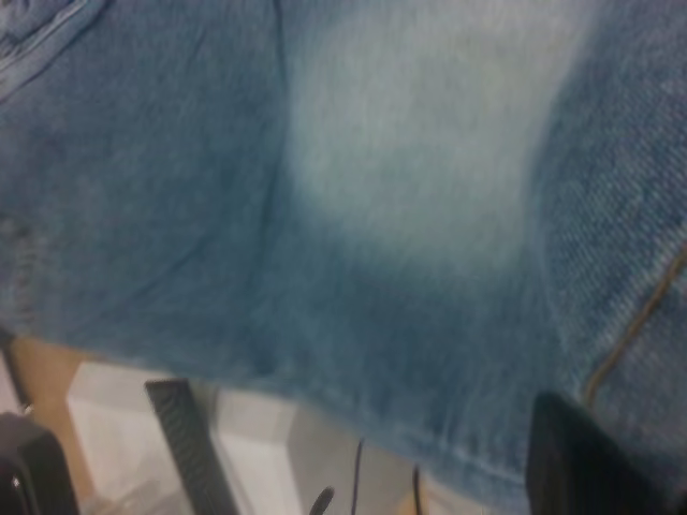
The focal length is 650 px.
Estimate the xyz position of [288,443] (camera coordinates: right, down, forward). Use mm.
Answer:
(-77, 280, 1018)

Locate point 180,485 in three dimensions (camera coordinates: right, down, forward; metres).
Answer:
(-0.290, 0.412, 1.218)

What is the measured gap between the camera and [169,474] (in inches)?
48.75

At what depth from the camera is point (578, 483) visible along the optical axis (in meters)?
0.089

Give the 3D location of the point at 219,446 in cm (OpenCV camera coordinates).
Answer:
(-19.8, 30.8, 109.8)

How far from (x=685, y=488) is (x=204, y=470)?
1.131 metres

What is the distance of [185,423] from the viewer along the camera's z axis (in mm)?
1128

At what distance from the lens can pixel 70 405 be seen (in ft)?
4.586

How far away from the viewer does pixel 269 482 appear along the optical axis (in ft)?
3.414

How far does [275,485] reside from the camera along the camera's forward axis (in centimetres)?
103.6

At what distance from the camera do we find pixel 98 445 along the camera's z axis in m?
1.392

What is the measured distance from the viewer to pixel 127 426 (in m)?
1.287

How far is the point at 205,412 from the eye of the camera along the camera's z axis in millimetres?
1125
